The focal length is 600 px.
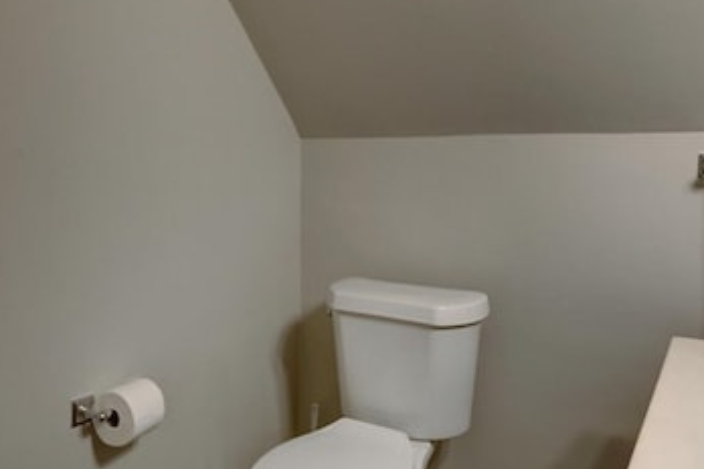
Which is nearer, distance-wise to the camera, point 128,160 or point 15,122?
point 15,122

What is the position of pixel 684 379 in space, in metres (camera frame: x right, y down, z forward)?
(0.60, 0.26, 1.13)

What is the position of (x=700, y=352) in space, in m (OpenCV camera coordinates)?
(0.72, 0.24, 1.28)

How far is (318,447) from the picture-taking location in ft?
5.48

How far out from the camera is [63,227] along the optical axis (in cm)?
137

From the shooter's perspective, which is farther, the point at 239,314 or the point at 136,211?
the point at 239,314

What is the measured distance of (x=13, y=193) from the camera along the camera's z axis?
4.11 feet

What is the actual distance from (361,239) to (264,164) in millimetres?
420

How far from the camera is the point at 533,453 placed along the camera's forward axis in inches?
73.8

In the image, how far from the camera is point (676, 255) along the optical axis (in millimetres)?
1602

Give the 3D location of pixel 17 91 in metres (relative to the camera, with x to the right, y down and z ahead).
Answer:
(-0.71, -0.30, 1.23)

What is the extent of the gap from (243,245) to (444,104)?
772 mm

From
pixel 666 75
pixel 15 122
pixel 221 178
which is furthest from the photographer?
pixel 221 178

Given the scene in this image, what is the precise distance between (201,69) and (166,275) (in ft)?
1.95

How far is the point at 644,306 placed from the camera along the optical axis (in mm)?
1658

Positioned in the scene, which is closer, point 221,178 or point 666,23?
point 666,23

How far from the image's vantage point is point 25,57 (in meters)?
1.24

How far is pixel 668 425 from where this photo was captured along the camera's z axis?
0.94 m

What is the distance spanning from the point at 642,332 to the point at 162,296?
4.27 feet

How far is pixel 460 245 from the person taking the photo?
6.27ft

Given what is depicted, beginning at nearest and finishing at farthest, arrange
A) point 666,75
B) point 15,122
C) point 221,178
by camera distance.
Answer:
point 15,122 → point 666,75 → point 221,178

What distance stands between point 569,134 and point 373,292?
2.39 feet

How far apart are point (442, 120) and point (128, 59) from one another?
3.05 feet
